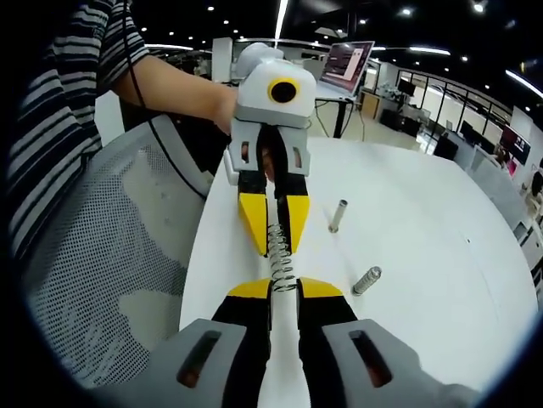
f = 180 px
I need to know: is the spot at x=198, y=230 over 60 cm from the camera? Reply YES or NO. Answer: NO
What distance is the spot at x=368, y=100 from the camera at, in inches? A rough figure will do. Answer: The distance between the lens and the spot at x=368, y=100 is 158 in.
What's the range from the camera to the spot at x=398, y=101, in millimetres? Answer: Measured from the camera, the spot at x=398, y=101 is 3514 mm away.
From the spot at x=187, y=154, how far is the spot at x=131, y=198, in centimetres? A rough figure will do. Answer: From the spot at x=187, y=154 to the spot at x=131, y=198 it is 15 cm.
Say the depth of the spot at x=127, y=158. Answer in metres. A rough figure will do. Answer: The camera is separated from the spot at x=127, y=158 by 0.18 m.
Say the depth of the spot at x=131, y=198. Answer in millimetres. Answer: From the viewpoint of this photo, the spot at x=131, y=198 is 184 mm away.
